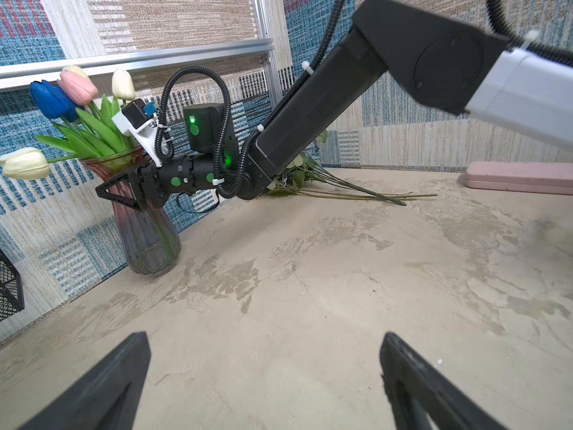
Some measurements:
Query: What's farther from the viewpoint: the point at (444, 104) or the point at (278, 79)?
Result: point at (278, 79)
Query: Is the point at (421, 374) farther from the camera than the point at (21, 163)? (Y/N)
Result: N
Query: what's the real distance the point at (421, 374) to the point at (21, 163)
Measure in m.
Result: 0.451
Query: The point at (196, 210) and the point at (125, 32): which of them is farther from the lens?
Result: point at (196, 210)
